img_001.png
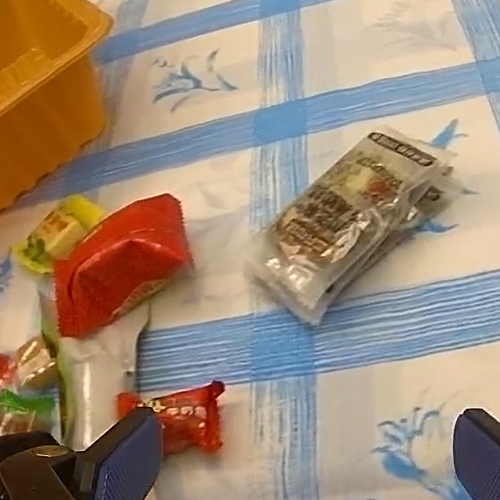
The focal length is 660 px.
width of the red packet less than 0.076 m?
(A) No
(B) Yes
(B)
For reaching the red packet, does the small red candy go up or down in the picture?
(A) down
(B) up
(B)
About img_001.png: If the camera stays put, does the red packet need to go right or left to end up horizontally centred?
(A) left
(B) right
(B)
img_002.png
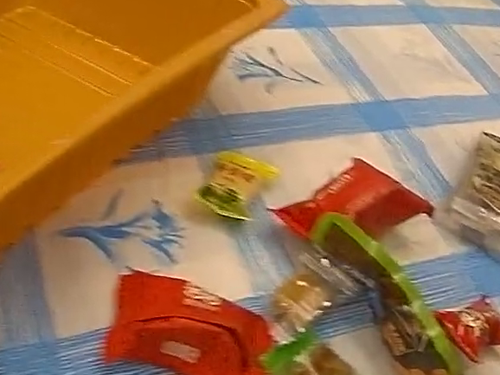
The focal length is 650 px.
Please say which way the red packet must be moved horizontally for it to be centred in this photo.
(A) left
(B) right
(B)
